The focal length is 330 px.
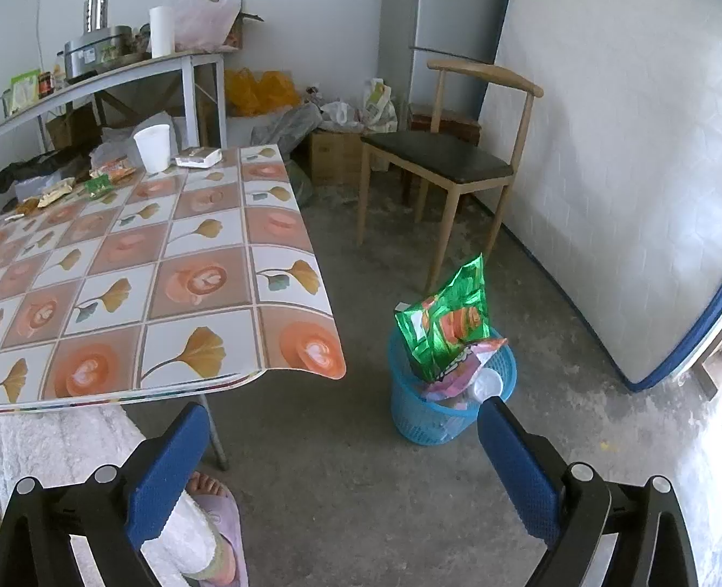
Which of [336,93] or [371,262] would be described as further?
[336,93]

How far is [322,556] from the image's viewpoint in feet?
1.54

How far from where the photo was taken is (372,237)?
4.181 ft

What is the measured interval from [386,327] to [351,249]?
0.39 metres

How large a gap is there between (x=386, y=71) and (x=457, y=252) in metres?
1.35

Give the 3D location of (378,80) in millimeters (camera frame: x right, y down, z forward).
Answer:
(131, -1336, 1786)

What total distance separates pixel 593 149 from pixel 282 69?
1857 mm

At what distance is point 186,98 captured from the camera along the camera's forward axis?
0.80 m

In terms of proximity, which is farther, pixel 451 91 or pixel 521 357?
pixel 451 91

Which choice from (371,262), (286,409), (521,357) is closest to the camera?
(286,409)

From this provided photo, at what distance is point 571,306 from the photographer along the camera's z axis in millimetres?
1075

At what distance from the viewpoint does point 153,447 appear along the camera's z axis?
7.3cm

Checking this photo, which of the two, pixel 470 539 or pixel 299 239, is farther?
pixel 470 539

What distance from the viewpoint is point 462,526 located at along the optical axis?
529 mm

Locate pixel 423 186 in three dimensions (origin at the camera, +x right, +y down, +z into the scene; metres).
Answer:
(0.253, -0.433, 1.285)

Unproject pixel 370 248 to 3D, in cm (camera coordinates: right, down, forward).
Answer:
(3.4, -16.5, 121.6)

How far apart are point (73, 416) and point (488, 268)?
125.5 cm

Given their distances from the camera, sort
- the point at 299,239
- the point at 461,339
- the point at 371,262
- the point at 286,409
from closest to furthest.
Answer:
the point at 299,239, the point at 461,339, the point at 286,409, the point at 371,262

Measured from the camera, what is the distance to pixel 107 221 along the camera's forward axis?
37.8 cm

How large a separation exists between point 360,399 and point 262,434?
0.777ft

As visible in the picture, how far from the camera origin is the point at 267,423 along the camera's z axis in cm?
67.0

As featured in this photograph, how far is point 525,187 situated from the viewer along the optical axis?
127.1 centimetres

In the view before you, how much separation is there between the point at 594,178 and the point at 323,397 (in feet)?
3.72
